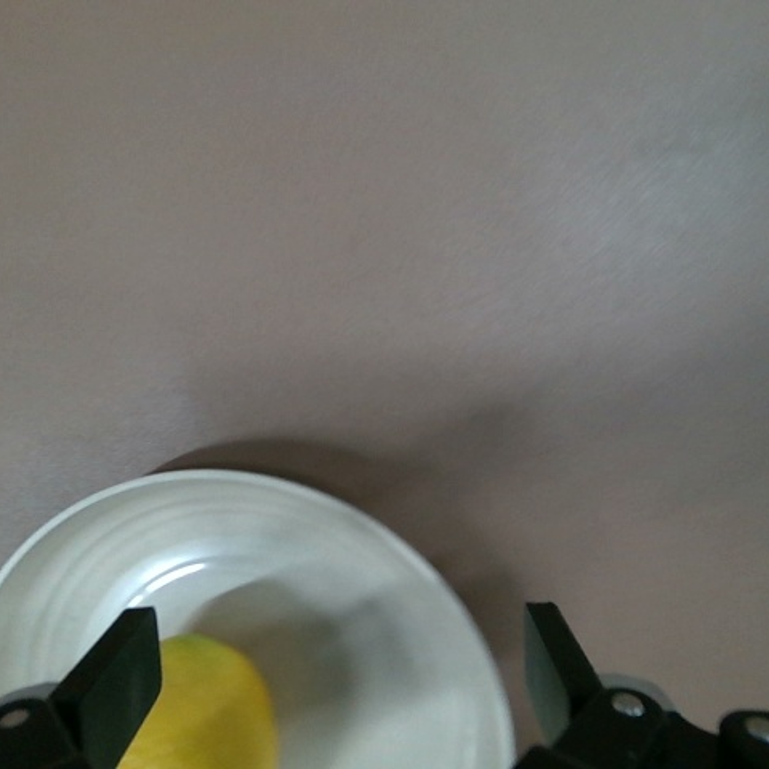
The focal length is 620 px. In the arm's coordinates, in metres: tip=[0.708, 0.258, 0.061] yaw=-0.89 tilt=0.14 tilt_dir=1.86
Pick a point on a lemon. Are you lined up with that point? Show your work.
Lemon: pixel (209, 721)
Where the gripper would land: (372, 546)
Gap right in the image ≈ -0.048 m
Gap up in the image ≈ -0.046 m
Image right, in the arm's axes = (cos(yaw), sin(yaw)) = (cos(-0.89), sin(-0.89)) = (0.629, -0.777)
Image up, in the arm's axes = (-sin(yaw), cos(yaw)) = (0.777, 0.629)
Move = gap right · image right + gap up · image up = -0.048 · (0.629, -0.777) + (-0.046) · (0.777, 0.629) = (-0.066, 0.008) m
Target = tip + move = (0.708, 0.258) + (-0.066, 0.008) = (0.642, 0.266) m
Length of the move = √((-0.066)² + 0.008²) = 0.066 m
Lined up (within 0.02 m)? 0.066 ≥ 0.02, so no
